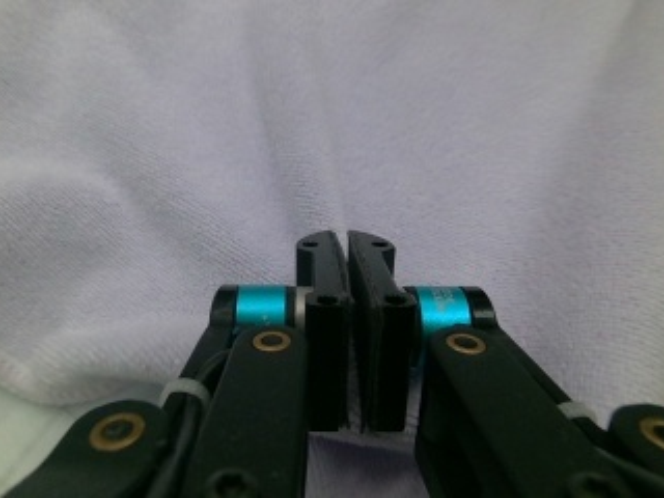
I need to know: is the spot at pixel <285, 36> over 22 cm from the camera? no
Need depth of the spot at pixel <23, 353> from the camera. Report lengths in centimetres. 9
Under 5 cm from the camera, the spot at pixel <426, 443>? no
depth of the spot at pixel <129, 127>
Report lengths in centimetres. 14
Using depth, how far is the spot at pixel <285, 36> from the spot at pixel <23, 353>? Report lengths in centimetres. 14
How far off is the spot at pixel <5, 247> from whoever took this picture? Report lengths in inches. 4
